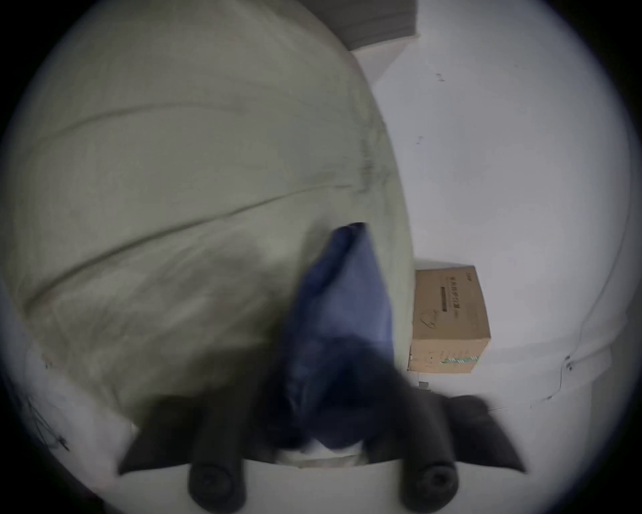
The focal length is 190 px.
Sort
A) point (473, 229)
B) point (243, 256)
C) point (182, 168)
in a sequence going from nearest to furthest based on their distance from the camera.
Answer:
point (182, 168) < point (243, 256) < point (473, 229)

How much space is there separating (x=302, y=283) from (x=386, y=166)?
0.544 meters

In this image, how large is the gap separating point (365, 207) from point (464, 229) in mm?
1177

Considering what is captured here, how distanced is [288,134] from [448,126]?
110.1 cm

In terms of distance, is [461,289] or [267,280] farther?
[461,289]

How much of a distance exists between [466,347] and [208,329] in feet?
4.134

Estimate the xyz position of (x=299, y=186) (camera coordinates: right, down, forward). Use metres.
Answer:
(-0.015, -0.048, 0.124)

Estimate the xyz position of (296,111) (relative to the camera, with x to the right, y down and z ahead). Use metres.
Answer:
(-0.020, -0.120, 0.126)

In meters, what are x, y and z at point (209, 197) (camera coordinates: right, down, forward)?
(-0.046, -0.025, 0.067)

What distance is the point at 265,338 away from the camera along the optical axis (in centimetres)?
8.6

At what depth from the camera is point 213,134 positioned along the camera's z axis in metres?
0.066

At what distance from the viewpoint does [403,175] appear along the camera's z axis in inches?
39.01

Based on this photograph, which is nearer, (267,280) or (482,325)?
(267,280)

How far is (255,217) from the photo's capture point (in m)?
0.088

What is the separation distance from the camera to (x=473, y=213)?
3.055ft

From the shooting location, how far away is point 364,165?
282mm

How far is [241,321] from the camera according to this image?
0.076 metres

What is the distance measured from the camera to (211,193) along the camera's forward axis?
0.067m

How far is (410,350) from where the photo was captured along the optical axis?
1020 mm

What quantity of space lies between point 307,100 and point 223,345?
0.205m

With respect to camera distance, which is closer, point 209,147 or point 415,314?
point 209,147

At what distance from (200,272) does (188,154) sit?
1.91 inches

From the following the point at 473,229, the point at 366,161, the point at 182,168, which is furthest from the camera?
the point at 473,229
